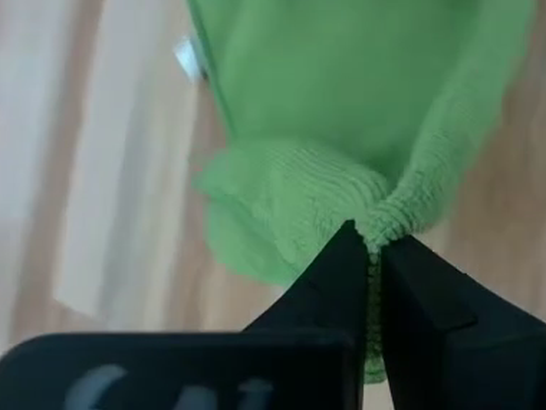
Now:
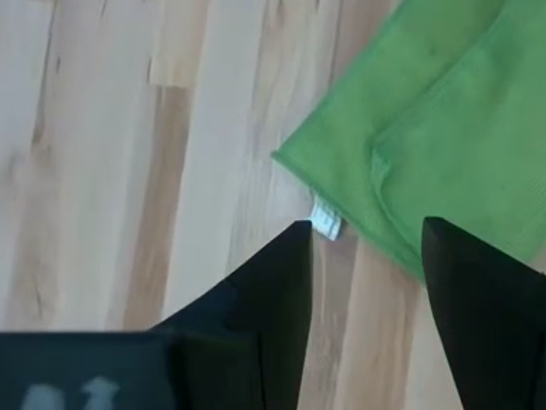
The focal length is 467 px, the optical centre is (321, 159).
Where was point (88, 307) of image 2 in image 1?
[17, 155]
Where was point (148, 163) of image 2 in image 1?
[73, 12]
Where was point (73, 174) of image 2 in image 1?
[12, 27]
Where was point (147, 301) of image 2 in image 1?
[64, 150]
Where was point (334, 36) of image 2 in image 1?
out of view
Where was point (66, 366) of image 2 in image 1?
on the gripper
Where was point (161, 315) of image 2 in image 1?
[75, 164]
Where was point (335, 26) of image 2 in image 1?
out of view
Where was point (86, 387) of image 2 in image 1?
on the gripper
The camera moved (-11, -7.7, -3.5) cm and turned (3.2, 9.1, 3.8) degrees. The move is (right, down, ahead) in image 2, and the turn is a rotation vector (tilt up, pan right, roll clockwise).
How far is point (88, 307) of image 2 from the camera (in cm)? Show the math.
Same point in image 1: (17, 155)
Lens distortion: small
With the camera's turn undone = (17, 155) rotated by (-3.2, -9.1, -3.8) degrees = (-101, 208)
Parallax in x = -101 - 88 = -189 px
Pixels from centre = -101 - 321 = -422 px
Depth = (focal length * move right - pixels from centre * move ahead) / parallax = (467 * (-11) - (-422) * (-3.5)) / (-189) = (-5137 - 1477) / (-189) = -6614 / (-189) = 35.0 cm
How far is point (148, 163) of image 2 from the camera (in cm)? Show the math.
Same point in image 1: (73, 12)
Lens distortion: small
With the camera's turn undone = (73, 12) rotated by (-3.2, -9.1, -3.8) degrees = (-36, 47)
Parallax in x = -36 - 148 = -184 px
Pixels from centre = -36 - 321 = -357 px
Depth = (focal length * move right - pixels from centre * move ahead) / parallax = (467 * (-11) - (-357) * (-3.5)) / (-184) = (-5137 - 1249.5) / (-184) = -6386.5 / (-184) = 34.7 cm
